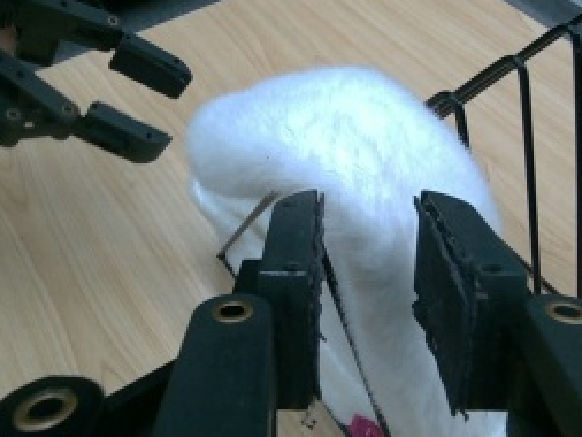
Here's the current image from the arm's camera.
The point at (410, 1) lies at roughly 48.5 centimeters from the camera.
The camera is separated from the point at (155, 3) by 155.7 centimeters.
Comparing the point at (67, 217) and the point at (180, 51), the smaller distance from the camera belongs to the point at (67, 217).
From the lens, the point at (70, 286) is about 32.7 centimeters away.
